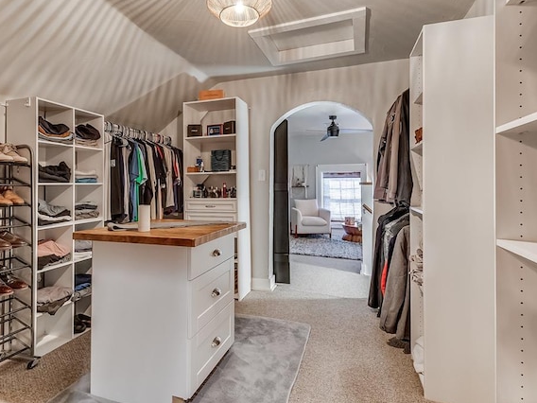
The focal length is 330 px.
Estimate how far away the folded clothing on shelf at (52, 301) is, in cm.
228.7
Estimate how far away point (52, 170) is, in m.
2.41
